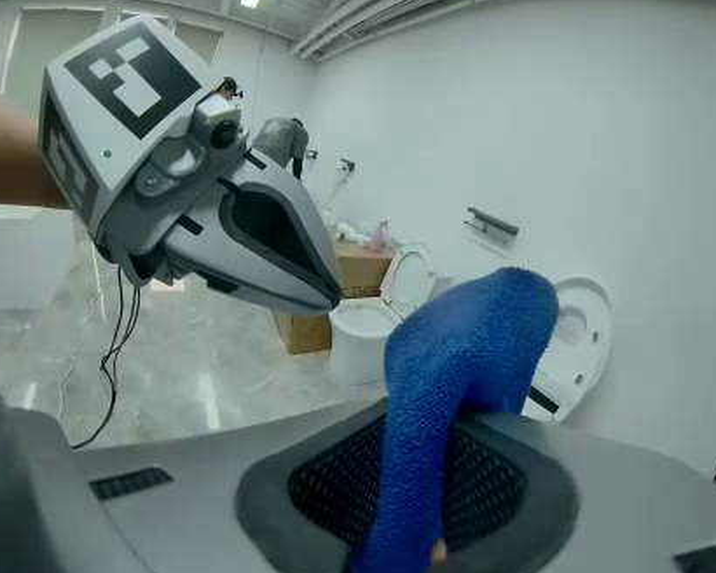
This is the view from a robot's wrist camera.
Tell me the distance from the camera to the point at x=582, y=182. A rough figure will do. 87 cm.
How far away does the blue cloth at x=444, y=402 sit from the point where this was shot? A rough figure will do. 8 cm.
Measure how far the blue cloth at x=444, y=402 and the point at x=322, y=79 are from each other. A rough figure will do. 493 cm.
